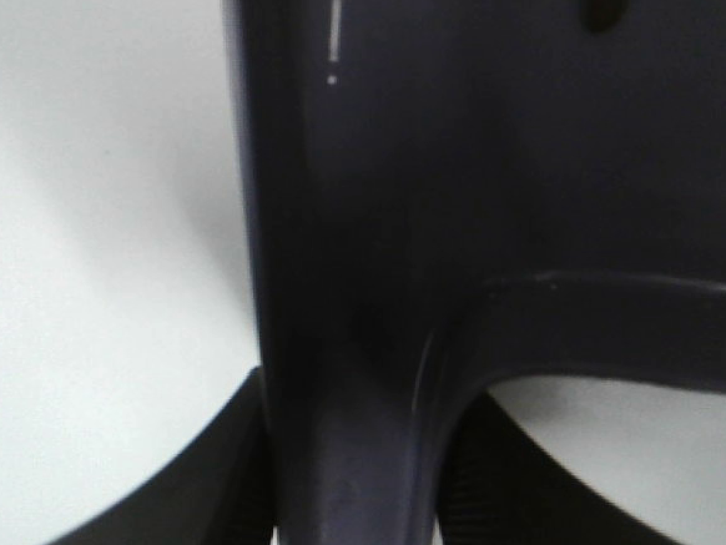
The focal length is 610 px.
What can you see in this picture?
A close-up of a smooth, shiny, dark object against a pale surface, with dark gripper parts at the bottom.
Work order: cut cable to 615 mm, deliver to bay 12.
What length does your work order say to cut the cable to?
615 mm
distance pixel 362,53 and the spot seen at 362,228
0.035 m
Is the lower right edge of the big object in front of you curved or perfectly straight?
It is curved.
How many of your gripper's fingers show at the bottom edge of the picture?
Two fingers show at the bottom edge.
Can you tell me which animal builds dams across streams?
Beavers build dams across streams.
